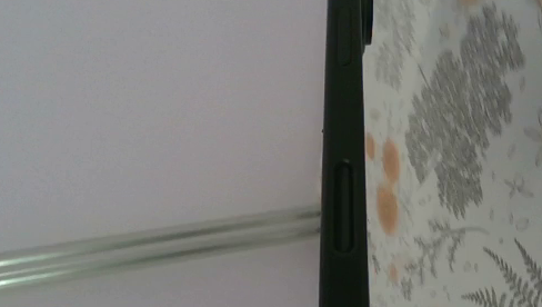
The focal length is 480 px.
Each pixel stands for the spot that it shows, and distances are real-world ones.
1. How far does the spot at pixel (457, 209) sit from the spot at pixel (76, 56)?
13 in.
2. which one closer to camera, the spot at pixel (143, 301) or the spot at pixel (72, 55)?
The spot at pixel (72, 55).
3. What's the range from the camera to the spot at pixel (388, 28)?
13 in.
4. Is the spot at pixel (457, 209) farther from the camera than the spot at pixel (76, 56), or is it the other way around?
The spot at pixel (76, 56).
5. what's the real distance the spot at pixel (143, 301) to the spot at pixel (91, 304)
2 in.
